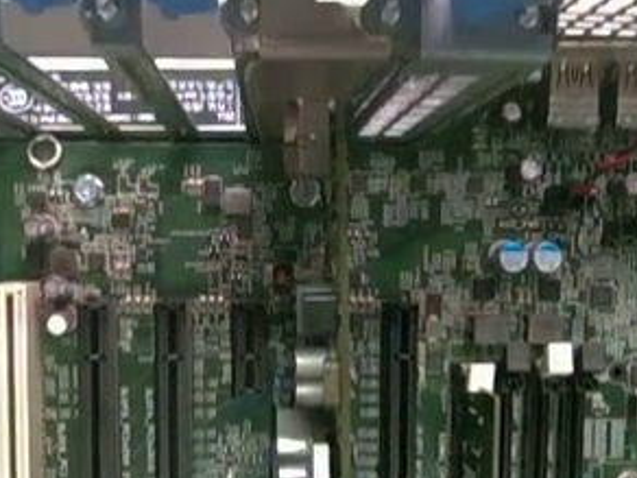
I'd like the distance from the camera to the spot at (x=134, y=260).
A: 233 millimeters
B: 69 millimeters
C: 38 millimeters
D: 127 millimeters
A
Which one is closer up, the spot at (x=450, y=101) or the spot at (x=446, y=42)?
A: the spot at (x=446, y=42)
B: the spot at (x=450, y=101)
A
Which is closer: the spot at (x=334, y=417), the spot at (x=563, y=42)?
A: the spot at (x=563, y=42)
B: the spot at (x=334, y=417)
B
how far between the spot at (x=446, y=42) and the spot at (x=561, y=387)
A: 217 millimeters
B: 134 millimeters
B
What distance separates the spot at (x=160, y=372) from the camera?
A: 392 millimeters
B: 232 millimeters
B
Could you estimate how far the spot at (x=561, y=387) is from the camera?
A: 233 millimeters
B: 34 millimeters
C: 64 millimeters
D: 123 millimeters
A
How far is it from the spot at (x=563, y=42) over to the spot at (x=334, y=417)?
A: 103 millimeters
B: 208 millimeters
A
